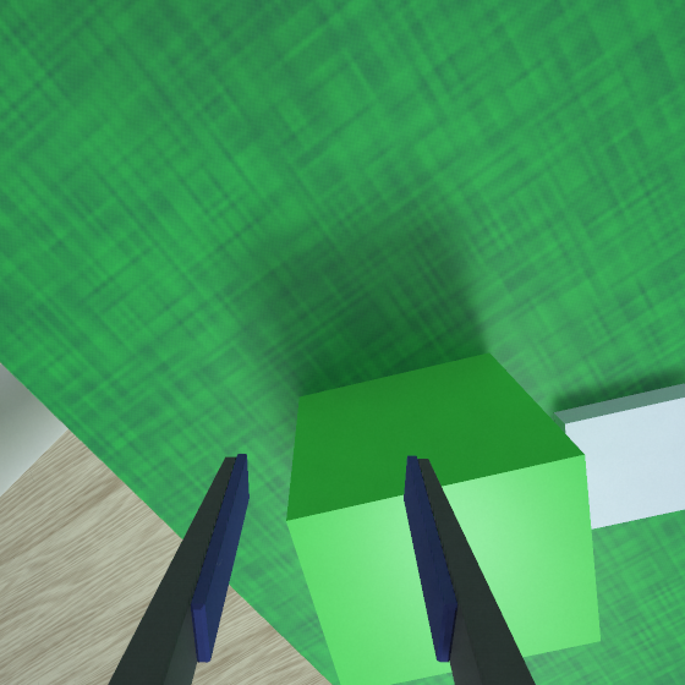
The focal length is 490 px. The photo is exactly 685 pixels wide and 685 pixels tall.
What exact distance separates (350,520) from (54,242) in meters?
0.133

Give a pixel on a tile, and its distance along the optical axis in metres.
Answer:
(631, 454), 0.190 metres

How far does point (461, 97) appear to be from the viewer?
15.6cm

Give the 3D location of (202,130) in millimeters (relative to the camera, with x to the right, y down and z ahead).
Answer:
(-44, -67, 156)

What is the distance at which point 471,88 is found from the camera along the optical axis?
0.155 metres

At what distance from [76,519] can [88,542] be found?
5.7 cm

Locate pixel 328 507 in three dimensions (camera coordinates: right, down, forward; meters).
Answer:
(-0.003, 0.041, 0.121)

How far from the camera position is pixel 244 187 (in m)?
0.162

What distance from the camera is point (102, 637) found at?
105.2cm

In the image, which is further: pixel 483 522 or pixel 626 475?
pixel 626 475

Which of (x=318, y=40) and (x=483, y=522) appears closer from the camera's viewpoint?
(x=483, y=522)

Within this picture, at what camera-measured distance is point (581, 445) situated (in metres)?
0.188

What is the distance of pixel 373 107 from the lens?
6.14 inches

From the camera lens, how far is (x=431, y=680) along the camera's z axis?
0.782 feet

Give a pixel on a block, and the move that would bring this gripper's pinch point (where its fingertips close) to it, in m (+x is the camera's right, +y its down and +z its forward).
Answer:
(488,489), offset (0.038, 0.009, 0.021)

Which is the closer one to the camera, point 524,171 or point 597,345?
point 524,171

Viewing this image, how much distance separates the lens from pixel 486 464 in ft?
0.402

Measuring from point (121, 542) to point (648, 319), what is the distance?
1.046 meters

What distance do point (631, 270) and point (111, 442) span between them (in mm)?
203
